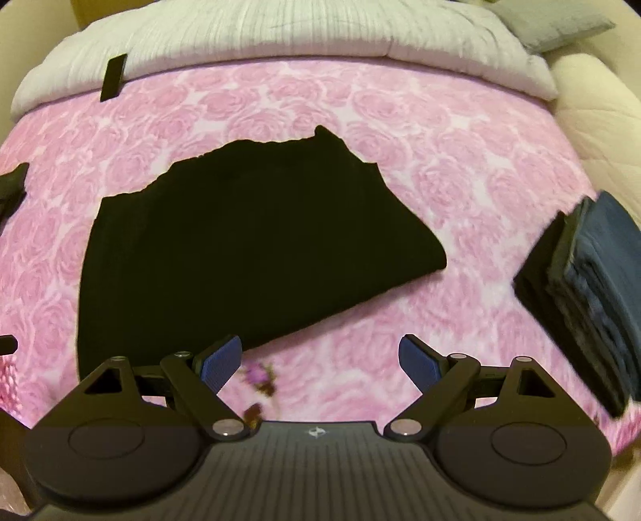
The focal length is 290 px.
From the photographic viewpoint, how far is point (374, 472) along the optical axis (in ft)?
0.152

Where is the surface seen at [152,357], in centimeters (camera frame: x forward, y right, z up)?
(33.1, -20.9, -10.7)

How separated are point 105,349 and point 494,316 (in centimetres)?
54.1

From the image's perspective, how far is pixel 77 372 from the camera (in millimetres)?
322

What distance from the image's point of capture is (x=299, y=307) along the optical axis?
366 millimetres

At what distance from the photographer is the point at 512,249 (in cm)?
41.2

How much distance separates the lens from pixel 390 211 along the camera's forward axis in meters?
0.421

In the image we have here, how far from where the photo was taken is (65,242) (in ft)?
1.349

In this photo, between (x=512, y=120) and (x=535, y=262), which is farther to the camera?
(x=512, y=120)

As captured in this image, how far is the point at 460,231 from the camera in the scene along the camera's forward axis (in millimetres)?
423

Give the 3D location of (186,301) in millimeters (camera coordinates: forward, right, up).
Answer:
(366, -170, -37)

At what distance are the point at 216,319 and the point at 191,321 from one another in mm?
35

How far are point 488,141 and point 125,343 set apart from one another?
2.503 ft

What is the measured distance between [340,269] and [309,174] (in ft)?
0.545

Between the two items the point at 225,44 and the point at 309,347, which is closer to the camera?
the point at 309,347

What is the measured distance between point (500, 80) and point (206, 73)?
817 mm

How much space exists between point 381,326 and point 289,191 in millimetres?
237

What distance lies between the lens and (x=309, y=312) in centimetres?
36.3

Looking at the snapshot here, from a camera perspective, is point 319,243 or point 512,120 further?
point 512,120

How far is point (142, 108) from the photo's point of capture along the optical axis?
55.7 centimetres

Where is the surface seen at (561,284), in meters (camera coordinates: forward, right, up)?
(0.319, 0.353, -0.015)
